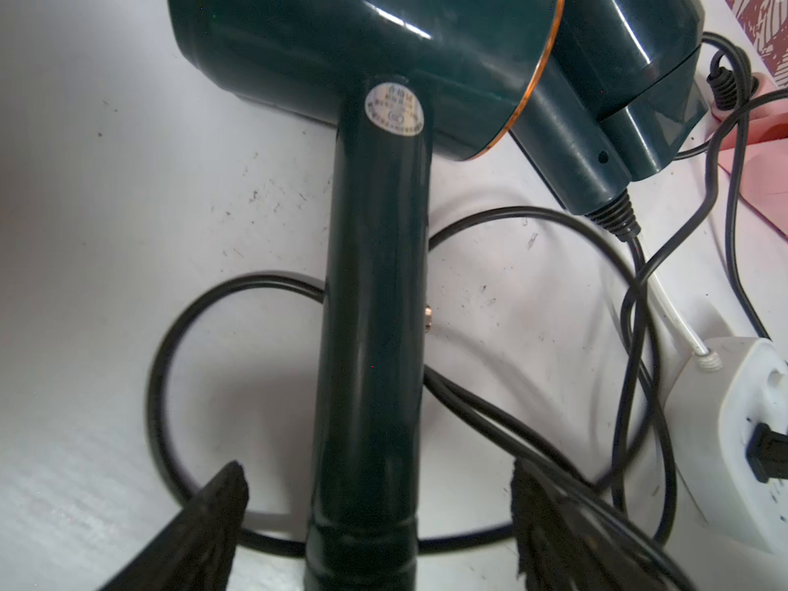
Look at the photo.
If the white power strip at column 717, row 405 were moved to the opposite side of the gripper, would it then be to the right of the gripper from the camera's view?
no
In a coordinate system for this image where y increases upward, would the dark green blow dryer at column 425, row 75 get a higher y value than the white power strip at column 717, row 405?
yes
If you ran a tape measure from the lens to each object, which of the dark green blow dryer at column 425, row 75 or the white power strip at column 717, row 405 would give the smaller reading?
the dark green blow dryer
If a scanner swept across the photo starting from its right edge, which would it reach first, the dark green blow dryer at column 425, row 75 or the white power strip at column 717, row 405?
the white power strip
